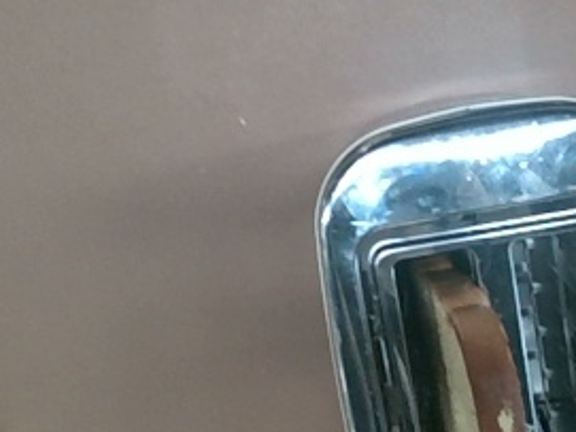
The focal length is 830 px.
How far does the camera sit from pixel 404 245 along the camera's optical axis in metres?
0.354

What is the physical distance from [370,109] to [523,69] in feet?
0.331

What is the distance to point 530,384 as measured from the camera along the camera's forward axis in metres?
0.369

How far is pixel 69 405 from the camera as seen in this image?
1.917 feet

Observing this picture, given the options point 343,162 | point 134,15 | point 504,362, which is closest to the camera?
point 504,362

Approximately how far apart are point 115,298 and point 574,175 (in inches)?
13.29

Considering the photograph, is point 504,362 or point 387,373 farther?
point 387,373

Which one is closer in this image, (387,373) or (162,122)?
(387,373)

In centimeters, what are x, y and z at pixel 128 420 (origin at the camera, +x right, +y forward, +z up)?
(-10.9, 58.0, -14.1)

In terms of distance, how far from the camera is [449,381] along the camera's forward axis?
13.66 inches

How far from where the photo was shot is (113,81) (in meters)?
0.548

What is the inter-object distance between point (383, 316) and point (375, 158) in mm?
70

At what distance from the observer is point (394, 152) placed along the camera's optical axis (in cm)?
35.2

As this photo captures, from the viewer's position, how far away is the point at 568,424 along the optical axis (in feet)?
1.328

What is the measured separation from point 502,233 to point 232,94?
9.66 inches

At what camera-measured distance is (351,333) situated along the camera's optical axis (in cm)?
36.6

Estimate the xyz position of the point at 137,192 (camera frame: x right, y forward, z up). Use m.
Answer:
(-0.098, 0.556, 0.015)

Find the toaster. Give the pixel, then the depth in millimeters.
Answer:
[502,169], 343 millimeters
